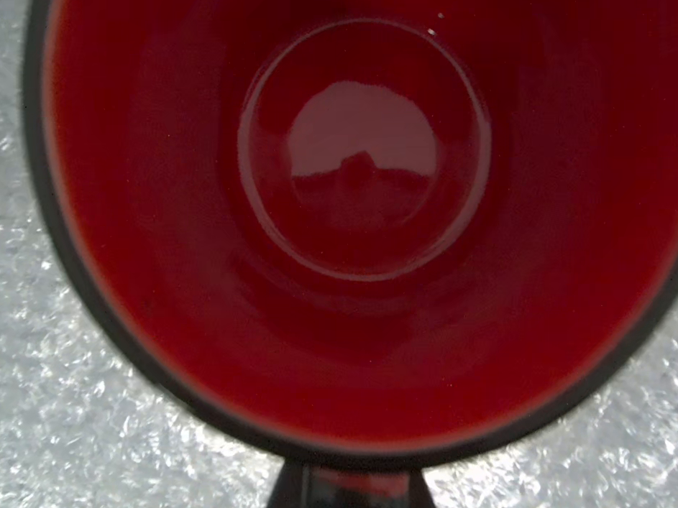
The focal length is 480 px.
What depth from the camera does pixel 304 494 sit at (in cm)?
7.0

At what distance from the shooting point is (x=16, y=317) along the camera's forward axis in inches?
6.75

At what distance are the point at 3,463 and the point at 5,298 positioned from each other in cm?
5.6

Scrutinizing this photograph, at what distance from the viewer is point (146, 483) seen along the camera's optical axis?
0.180 metres

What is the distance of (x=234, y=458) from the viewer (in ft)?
0.582

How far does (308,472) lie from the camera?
0.073m

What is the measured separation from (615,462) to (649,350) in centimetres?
3.7

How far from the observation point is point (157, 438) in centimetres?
17.7

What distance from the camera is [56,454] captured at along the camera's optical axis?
18.0cm

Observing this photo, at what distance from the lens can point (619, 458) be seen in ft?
0.552

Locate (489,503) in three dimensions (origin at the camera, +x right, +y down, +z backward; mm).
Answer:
(52, 78, -176)

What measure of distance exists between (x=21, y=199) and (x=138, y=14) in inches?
4.88

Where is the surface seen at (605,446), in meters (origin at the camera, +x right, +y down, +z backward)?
(0.089, 0.058, -0.168)

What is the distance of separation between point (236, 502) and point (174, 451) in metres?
0.027

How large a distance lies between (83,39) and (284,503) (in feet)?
0.209

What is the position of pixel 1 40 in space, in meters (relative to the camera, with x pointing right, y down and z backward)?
(-0.113, -0.067, -0.156)

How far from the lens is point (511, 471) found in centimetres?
17.3
